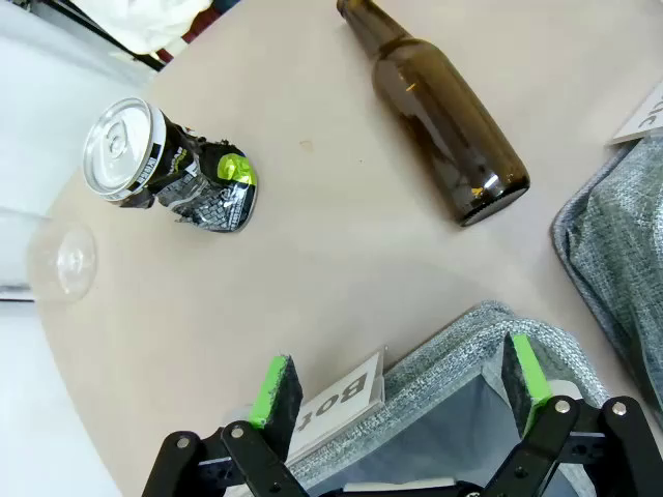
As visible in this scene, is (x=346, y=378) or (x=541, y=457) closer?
(x=541, y=457)

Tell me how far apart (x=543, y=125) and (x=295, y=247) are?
0.201 m

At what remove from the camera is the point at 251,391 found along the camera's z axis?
0.270 metres

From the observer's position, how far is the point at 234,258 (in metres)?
0.283

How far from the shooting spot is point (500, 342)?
158 mm

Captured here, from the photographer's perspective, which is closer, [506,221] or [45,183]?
[506,221]

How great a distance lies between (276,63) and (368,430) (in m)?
0.284

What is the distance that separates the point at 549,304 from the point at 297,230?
0.183 metres

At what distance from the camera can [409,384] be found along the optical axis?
16.6cm

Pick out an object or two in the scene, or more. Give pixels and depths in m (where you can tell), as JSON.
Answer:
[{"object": "crushed dark can", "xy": [171, 174], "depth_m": 0.183}, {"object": "brown glass bottle", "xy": [440, 109]}]

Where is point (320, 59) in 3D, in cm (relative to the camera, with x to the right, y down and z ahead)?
(-0.9, -15.9, 27.8)

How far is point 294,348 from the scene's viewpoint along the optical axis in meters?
0.263

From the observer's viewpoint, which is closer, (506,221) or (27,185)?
(506,221)

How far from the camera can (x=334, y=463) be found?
170 mm

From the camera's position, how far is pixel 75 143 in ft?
3.210

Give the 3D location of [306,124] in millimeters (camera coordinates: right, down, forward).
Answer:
(-20, -99, 276)

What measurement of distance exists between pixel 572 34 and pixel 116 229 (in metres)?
0.446

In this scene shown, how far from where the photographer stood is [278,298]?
0.270m
